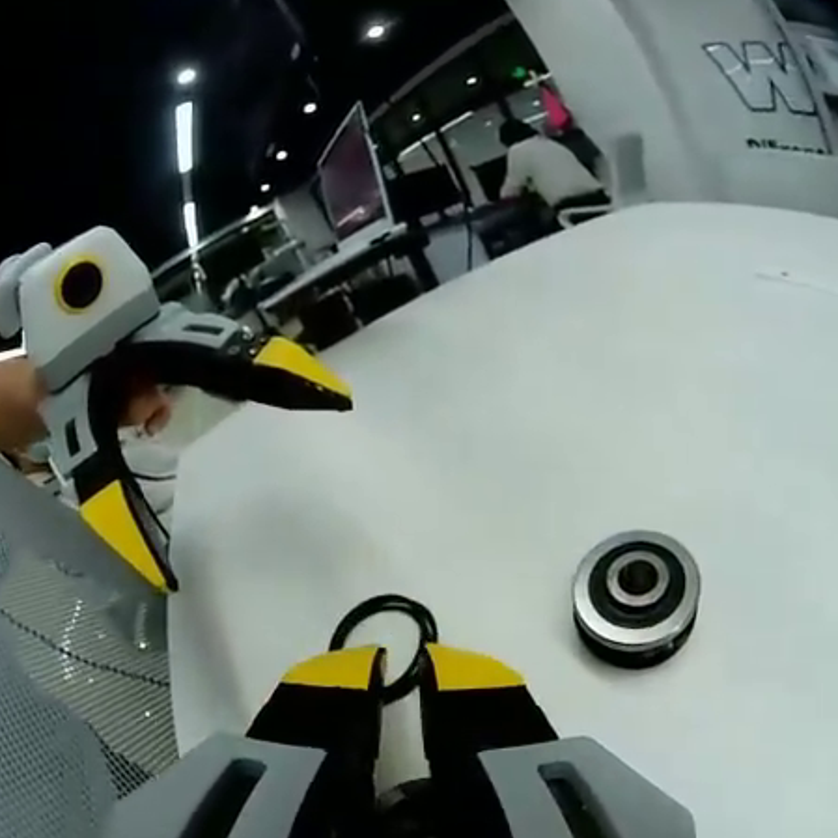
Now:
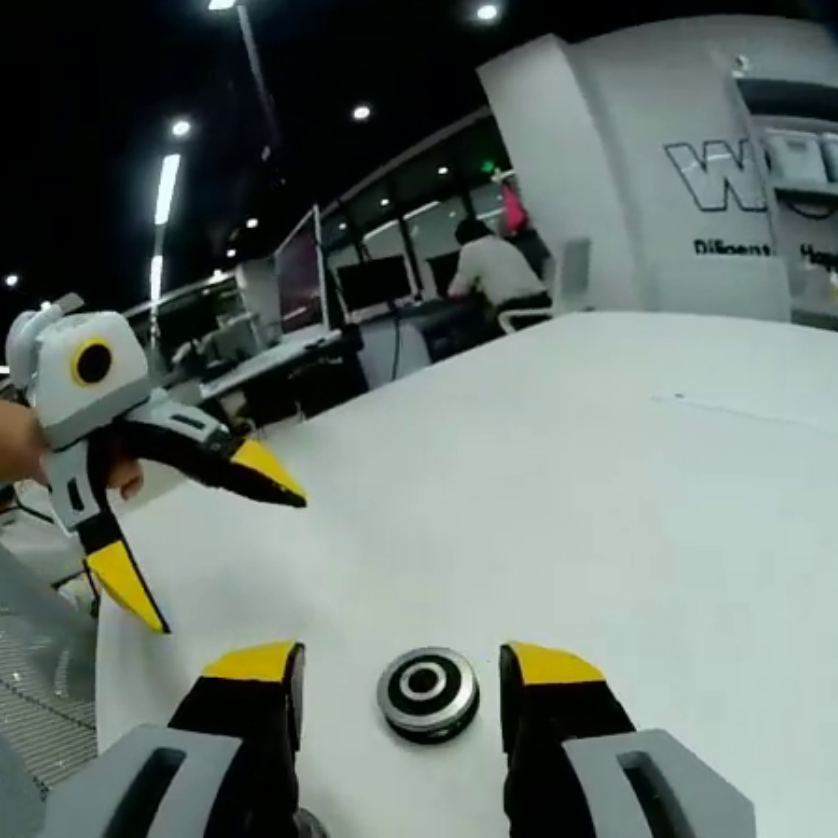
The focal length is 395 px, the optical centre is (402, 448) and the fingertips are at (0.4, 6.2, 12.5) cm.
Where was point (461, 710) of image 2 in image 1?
[686, 621]
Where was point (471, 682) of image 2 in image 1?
[695, 584]
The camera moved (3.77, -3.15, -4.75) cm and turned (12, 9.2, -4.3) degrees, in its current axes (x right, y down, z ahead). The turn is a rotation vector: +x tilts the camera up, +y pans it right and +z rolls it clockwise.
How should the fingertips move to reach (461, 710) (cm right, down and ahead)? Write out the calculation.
Match in image 1: (686, 621)
Lens distortion: too large to triangulate
Depth by eye ≈ 12.9 cm
Right of the camera ≈ 2.3 cm
Down from the camera ≈ 10.3 cm
From the fingertips = (right, down, depth) - fingertips = (2.3, 10.3, 12.9) - (0.4, 6.2, 12.5) = (1.9, 4.1, 0.4) cm
Would closing now pinch that exact spot? no
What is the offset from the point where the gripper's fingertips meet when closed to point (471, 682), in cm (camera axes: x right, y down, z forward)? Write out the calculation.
Match in image 1: (695, 584)
Lens distortion: too large to triangulate
Depth by eye ≈ 13.8 cm
Right of the camera ≈ 2.8 cm
Down from the camera ≈ 9.4 cm
From the fingertips = (right, down, depth) - fingertips = (2.8, 9.4, 13.8) - (0.4, 6.2, 12.5) = (2.4, 3.2, 1.3) cm
Would closing now pinch that exact spot? no
